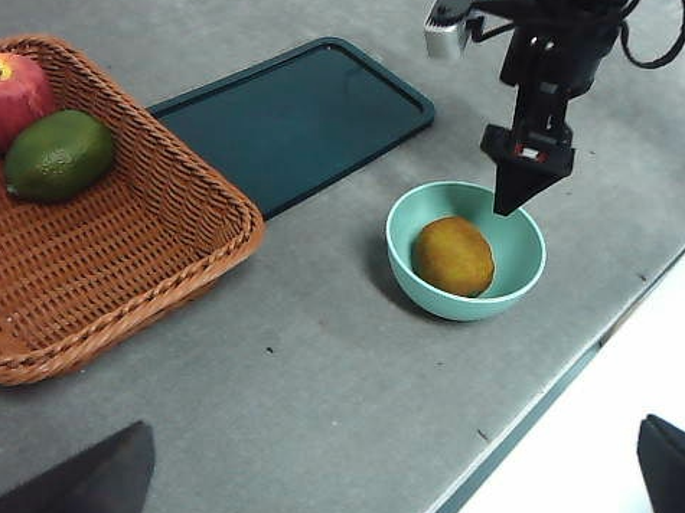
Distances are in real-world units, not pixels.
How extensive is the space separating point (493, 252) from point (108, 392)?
29.7 centimetres

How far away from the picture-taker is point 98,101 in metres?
0.54

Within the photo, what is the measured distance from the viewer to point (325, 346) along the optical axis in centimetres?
46.9

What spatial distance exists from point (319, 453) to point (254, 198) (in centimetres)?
23.0

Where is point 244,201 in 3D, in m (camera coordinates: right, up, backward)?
(-0.068, 0.039, -0.465)

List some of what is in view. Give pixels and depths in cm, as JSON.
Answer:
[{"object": "wicker basket", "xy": [87, 271], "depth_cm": 47.9}, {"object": "orange-brown fruit", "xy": [453, 257], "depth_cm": 47.8}, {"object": "tabletop", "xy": [303, 409], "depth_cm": 43.4}, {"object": "dark tray", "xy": [294, 118], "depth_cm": 62.8}]

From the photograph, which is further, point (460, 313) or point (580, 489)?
point (460, 313)

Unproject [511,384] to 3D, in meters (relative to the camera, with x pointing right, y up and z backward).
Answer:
(0.122, -0.092, -0.463)

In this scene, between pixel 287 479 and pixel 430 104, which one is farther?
pixel 430 104

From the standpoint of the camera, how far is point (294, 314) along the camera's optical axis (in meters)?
0.48

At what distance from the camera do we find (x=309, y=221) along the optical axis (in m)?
0.55

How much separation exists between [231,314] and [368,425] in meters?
0.13

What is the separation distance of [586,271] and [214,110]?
366mm

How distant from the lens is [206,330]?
0.47m

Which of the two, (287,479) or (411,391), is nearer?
(287,479)

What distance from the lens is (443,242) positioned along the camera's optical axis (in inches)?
19.10

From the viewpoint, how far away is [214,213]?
1.567 ft

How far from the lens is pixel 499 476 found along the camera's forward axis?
16.49 inches
